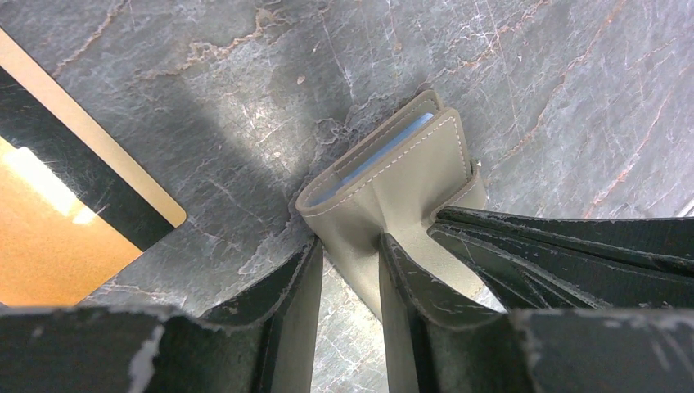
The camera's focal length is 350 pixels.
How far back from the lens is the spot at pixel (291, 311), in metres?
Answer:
0.075
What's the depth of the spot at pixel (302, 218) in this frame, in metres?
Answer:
0.145
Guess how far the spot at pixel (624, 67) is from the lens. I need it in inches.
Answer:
9.2
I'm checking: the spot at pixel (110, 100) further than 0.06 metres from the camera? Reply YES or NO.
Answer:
YES
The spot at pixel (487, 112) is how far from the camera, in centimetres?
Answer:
18.1
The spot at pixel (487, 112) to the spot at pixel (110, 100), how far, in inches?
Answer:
6.3
